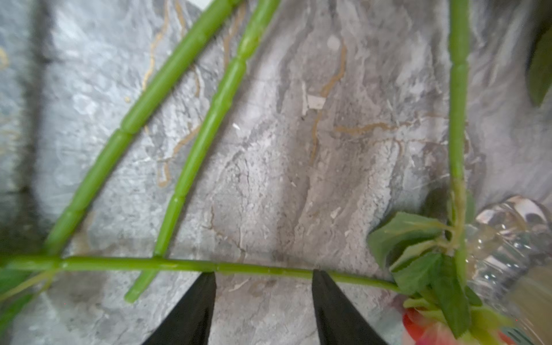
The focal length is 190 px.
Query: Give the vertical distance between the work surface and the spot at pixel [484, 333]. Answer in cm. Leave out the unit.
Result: 4.1
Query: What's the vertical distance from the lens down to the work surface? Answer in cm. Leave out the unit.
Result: 7.7
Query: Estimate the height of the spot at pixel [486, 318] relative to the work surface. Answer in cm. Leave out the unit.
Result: 3.6
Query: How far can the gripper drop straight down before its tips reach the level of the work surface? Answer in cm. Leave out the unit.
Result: 1.5
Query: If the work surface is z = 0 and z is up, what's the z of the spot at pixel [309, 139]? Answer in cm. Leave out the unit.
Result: 0.0
